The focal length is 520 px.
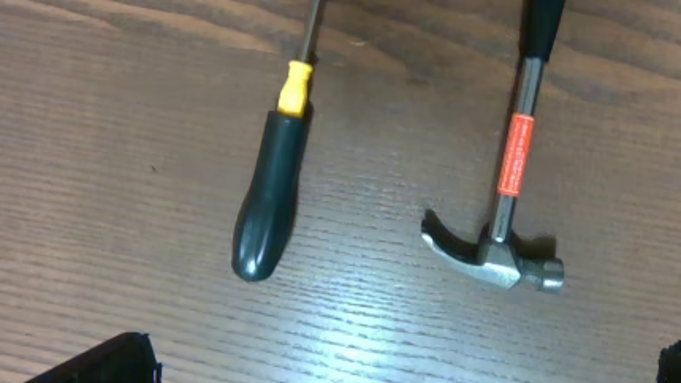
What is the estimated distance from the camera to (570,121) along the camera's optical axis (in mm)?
223

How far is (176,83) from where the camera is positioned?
0.820 feet

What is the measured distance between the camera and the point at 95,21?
0.829ft

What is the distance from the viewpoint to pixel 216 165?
0.825 feet

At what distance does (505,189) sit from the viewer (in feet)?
0.72

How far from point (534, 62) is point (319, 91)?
0.319 feet

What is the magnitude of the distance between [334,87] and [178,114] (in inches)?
2.95

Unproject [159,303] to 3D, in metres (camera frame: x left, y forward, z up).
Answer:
(0.087, 0.264, -0.054)

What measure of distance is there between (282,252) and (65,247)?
0.11 meters

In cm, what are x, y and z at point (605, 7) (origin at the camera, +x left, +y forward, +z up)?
(-11.8, 21.4, 8.3)

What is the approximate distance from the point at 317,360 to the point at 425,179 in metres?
0.10

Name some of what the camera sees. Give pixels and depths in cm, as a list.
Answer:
- screwdriver (279, 159): 23.1 cm
- hammer (509, 200): 21.9 cm

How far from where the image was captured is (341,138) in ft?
0.79

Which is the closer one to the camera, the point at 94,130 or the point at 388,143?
the point at 388,143

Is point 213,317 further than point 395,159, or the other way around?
point 213,317

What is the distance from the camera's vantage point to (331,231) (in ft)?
0.81

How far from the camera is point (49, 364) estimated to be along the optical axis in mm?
277
